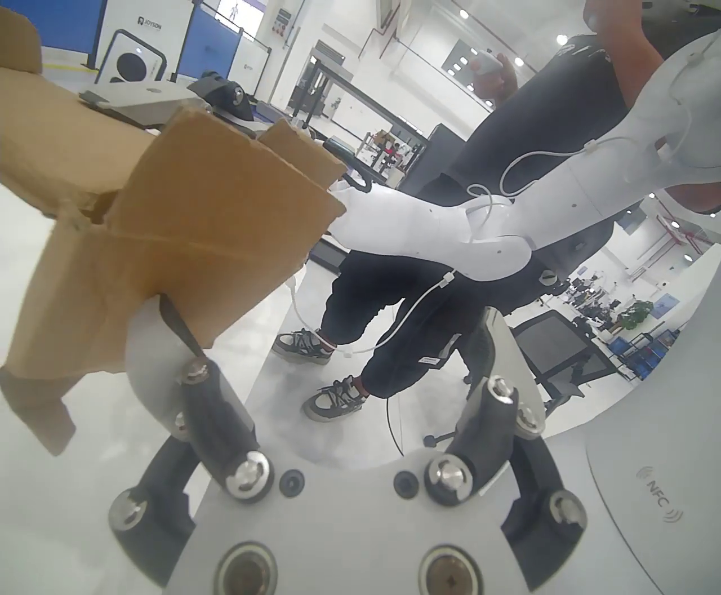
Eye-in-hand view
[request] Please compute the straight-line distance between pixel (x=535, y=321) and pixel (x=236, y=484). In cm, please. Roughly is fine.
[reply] 188 cm.
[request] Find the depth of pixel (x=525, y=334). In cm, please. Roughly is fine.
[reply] 158 cm.
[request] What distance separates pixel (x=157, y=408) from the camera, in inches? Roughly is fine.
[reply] 3 in.
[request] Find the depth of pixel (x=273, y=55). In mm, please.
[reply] 4720 mm.
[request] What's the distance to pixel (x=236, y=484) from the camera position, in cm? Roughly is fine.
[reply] 5 cm.
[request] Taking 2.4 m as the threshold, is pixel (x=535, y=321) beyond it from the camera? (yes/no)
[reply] No.
